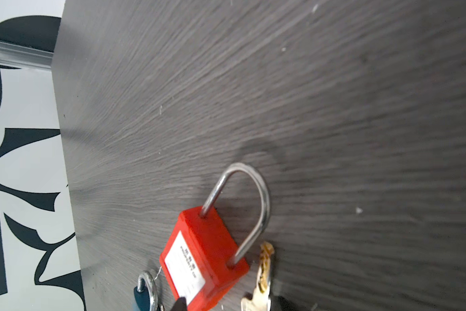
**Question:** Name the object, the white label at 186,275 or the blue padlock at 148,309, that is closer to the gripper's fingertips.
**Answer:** white label

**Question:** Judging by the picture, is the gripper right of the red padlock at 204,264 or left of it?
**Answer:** right

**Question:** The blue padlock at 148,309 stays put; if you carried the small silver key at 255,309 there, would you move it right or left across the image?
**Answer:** left

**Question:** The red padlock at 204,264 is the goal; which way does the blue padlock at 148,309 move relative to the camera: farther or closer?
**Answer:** closer

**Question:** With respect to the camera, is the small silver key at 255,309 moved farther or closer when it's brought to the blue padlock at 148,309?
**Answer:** farther

